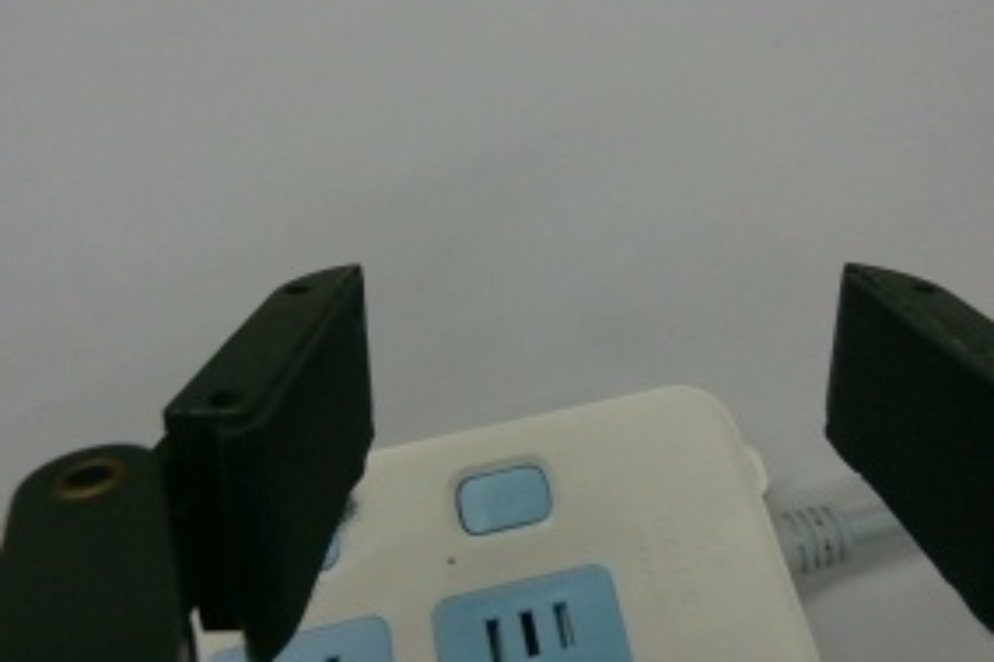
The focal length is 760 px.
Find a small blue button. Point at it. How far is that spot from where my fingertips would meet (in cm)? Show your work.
Where the fingertips would meet: at (607, 313), depth ≈ 11.4 cm
Small blue button: at (502, 502), depth ≈ 15.0 cm
Forward = object depth - fingertip depth = 15.0 - 11.4 = 3.6 cm
Right of the fingertips ≈ -1.8 cm
Down from the fingertips ≈ 4.0 cm
Total distance = √(forward² + right² + down²) = √(3.6² + (-1.8)² + 4.0²) = 5.7 cm
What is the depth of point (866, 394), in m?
0.094
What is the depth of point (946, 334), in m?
0.082
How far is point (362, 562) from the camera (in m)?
0.145
